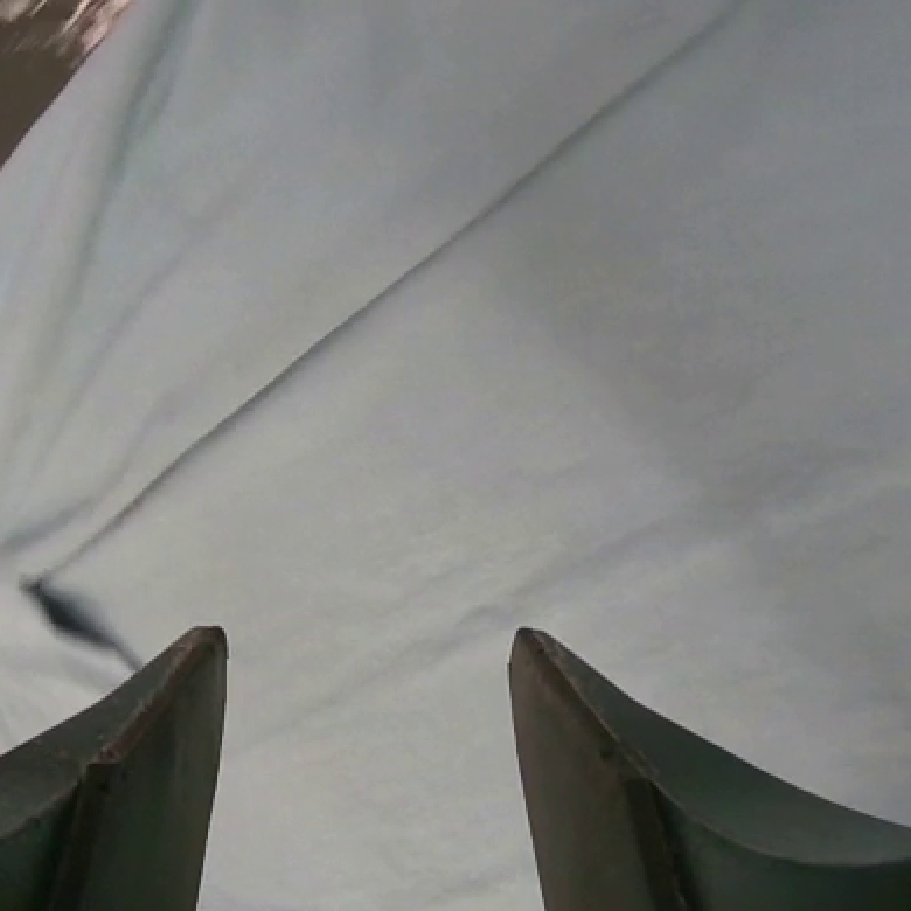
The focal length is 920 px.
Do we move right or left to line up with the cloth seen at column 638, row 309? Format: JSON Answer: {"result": "right"}
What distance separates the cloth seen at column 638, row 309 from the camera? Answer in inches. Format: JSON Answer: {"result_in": 10.4}
